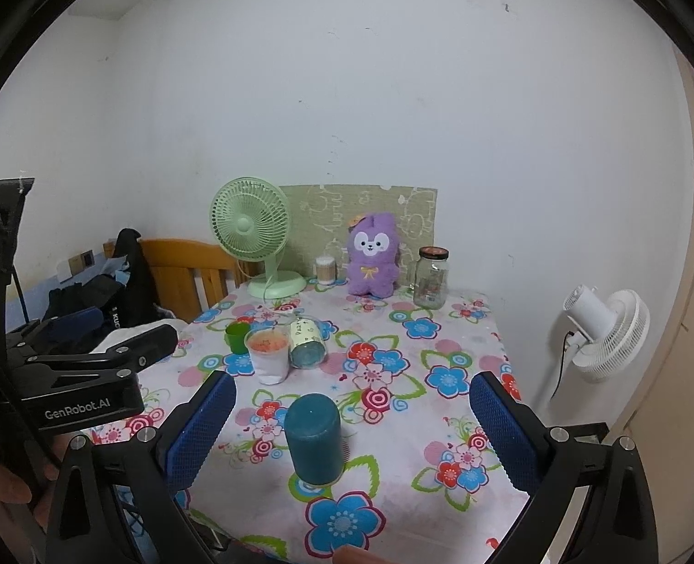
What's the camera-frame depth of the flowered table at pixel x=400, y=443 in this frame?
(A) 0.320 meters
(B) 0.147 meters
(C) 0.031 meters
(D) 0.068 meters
(A) 0.320 meters

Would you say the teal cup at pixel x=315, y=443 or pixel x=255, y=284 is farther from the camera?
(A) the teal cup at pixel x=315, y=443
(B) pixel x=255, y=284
(B) pixel x=255, y=284

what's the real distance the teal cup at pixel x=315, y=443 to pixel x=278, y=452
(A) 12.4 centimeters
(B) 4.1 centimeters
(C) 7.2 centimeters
(A) 12.4 centimeters

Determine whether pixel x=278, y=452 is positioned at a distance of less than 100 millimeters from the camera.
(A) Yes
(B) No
(B) No

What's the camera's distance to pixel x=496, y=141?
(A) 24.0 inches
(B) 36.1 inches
(A) 24.0 inches

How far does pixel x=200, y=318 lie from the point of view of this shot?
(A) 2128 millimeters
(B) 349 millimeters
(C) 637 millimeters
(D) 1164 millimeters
(C) 637 millimeters

